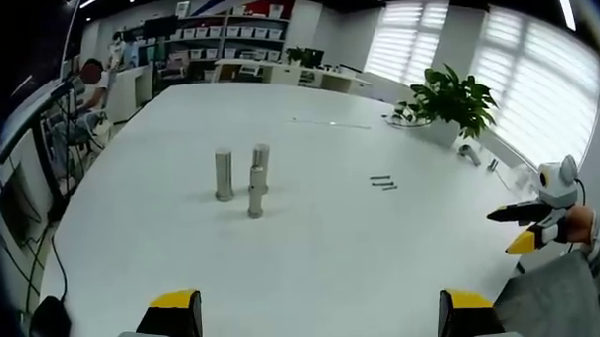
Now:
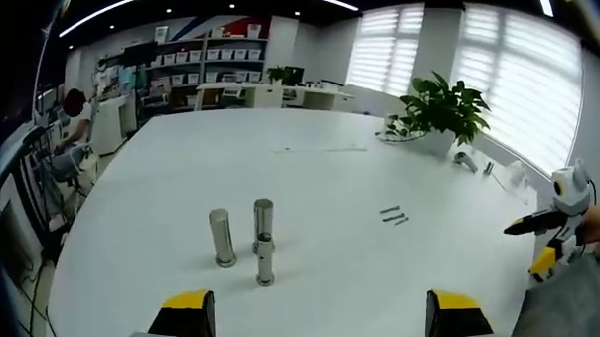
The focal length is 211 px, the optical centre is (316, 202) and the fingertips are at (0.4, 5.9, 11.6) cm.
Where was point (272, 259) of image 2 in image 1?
[262, 196]
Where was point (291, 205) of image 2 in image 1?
[289, 161]
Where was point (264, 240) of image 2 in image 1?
[257, 167]
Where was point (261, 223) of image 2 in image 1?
[258, 161]
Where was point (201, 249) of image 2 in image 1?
[202, 186]
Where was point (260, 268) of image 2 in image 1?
[251, 201]
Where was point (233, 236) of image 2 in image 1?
[233, 175]
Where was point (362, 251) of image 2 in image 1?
[346, 204]
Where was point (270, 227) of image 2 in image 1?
[265, 165]
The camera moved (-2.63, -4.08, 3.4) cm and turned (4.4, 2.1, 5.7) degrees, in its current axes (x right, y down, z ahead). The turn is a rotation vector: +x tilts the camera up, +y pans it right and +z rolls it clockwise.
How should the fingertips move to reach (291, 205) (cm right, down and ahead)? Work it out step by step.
In image 1: (289, 161)
Lens distortion: small
With the camera's turn undone = (289, 161) rotated by (-4.4, -2.1, -5.7) degrees = (278, 181)
Parallax in y = 181 - 205 = -24 px
Pixels from centre = 181 - 202 = -21 px
Depth = (focal length * move down - pixels from centre * move ahead) / parallax = (211 * (-4.08) - (-21) * 3.4) / (-24) = (-860.88 - (-71.4)) / (-24) = -789.48 / (-24) = 32.9 cm
Right of the camera = (x - centre x) * depth / focal length = (291 - 316) * 32.9 / 211 = -3.9 cm
Down from the camera = (y - centre y) * depth / focal length = (205 - 202) * 32.9 / 211 = 0.5 cm
From the fingertips = (right, down, depth) - fingertips = (-3.9, 0.5, 32.9) - (0.4, 5.9, 11.6) = (-4.3, -5.4, 21.3) cm
Would the fingertips close on that exact spot? no
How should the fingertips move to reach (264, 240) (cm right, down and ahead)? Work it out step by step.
In image 1: (257, 167)
Lens distortion: small
With the camera's turn undone = (257, 167) rotated by (-4.4, -2.1, -5.7) degrees = (247, 190)
Parallax in y = 190 - 240 = -50 px
Pixels from centre = 190 - 202 = -12 px
Depth = (focal length * move down - pixels from centre * move ahead) / parallax = (211 * (-4.08) - (-12) * 3.4) / (-50) = (-860.88 - (-40.8)) / (-50) = -820.08 / (-50) = 16.4 cm
Right of the camera ~ -4.2 cm
Down from the camera ~ 3.0 cm
From the fingertips = (right, down, depth) - fingertips = (-4.2, 3.0, 16.4) - (0.4, 5.9, 11.6) = (-4.6, -2.9, 4.8) cm
Would the fingertips close on that exact spot? no
